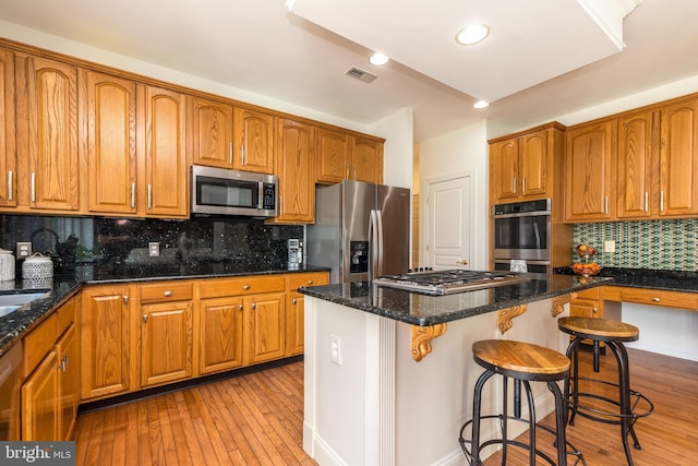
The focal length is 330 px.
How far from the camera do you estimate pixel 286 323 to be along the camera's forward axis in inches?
117

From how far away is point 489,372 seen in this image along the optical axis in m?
1.33

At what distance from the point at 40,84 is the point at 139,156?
682 mm

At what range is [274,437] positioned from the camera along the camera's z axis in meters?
1.94

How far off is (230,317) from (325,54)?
86.5 inches

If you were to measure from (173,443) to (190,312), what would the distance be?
34.7 inches

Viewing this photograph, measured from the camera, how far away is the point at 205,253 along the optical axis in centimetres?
315

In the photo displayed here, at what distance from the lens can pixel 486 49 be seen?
205 cm

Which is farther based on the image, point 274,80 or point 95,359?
point 274,80

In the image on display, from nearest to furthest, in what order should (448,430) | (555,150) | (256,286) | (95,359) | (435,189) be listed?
1. (448,430)
2. (95,359)
3. (256,286)
4. (555,150)
5. (435,189)

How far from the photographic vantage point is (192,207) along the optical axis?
9.04 ft

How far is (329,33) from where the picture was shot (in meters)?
2.31

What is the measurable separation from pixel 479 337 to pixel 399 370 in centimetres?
58

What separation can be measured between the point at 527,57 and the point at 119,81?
2.86 metres

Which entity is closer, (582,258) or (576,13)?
(576,13)

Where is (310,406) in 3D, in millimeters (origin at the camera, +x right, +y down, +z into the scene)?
(-209, 935, 1788)

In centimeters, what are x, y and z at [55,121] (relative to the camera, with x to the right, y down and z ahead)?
(-199, -75, 225)

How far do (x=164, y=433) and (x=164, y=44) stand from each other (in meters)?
2.66

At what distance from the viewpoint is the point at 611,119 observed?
10.7 feet

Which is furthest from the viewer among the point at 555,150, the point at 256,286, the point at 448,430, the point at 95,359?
the point at 555,150

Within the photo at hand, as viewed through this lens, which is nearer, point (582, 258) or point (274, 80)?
point (274, 80)

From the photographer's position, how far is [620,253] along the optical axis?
3.53 m

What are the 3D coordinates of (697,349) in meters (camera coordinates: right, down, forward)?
(3.26, 1.09, 3.11)
